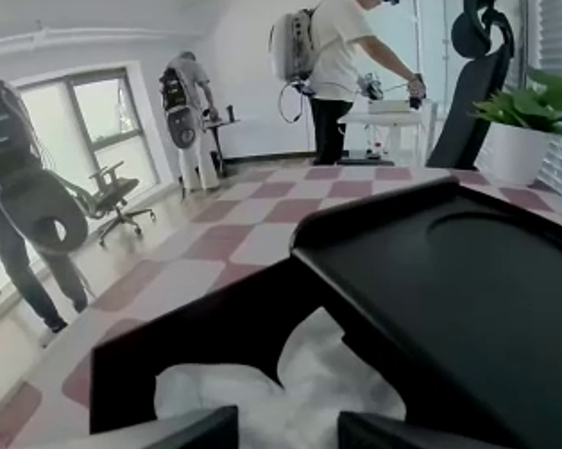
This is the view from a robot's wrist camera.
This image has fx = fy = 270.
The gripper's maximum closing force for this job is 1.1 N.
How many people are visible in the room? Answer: Three people
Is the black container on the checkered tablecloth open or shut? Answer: Open
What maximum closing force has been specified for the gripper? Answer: The specified maximum closing force is 1.1 N.
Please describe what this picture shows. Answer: A wrist-level camera view shows a black box holding white crumpled material on a checkered tablecloth, with people wearing backpack-like equipment in a bright room behind it.
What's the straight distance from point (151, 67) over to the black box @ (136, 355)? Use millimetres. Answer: about 4375 millimetres
